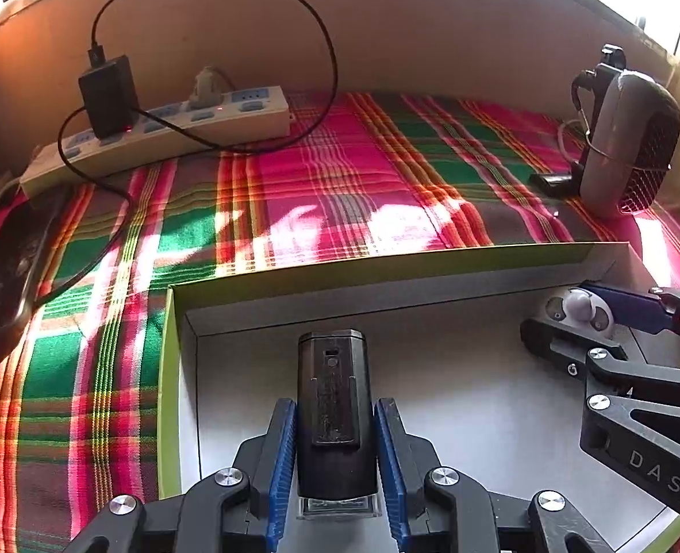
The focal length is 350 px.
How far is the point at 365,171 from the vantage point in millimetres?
242

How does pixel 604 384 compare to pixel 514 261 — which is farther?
pixel 514 261

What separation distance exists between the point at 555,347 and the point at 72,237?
28.7 cm

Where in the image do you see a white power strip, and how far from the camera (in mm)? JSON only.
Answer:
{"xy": [150, 138], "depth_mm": 240}

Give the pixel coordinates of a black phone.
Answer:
(4,279)

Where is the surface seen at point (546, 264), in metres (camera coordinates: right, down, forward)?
(0.104, -0.009, 0.158)

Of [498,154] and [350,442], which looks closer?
[350,442]

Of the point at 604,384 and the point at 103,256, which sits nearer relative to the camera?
the point at 604,384

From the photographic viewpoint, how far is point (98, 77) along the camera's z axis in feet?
0.67

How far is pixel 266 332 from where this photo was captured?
0.482 feet

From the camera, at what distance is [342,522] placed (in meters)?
0.10

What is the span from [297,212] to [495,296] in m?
0.12

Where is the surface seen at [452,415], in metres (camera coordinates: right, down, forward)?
(0.045, 0.054, 0.127)

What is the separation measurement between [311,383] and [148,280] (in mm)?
112

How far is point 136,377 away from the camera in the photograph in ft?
0.43

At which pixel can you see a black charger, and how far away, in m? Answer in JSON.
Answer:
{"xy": [107, 95], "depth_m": 0.219}

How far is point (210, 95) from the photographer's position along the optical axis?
0.884 ft

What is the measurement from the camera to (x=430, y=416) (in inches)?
4.98

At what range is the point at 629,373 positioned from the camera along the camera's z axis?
0.275 feet

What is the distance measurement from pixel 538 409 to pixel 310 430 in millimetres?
100
